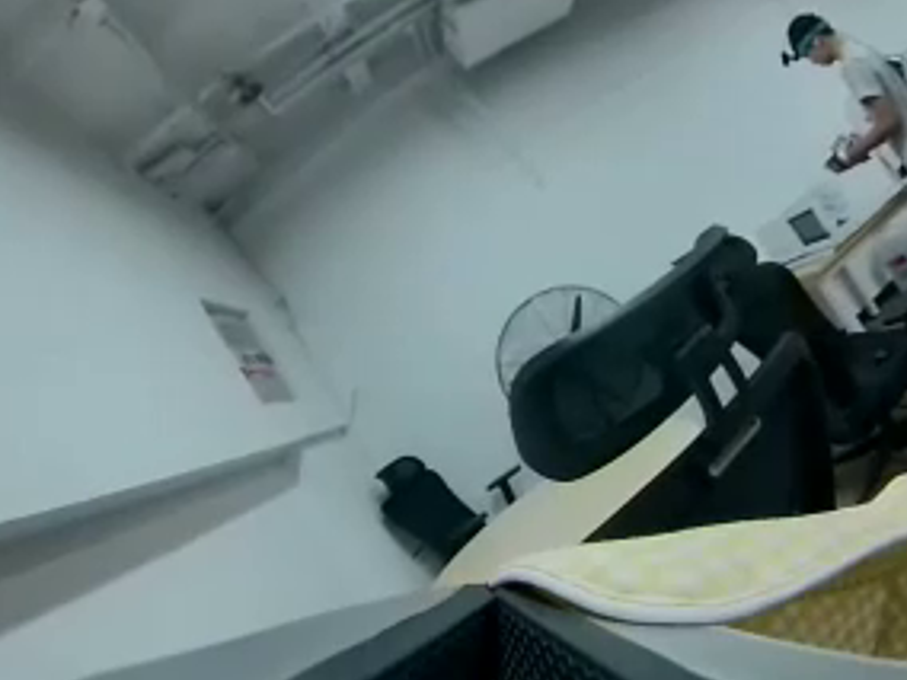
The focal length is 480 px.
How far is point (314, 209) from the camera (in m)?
3.03
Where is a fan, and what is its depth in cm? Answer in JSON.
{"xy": [566, 311], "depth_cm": 268.9}
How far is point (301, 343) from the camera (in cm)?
294.2
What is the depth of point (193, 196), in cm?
258.0
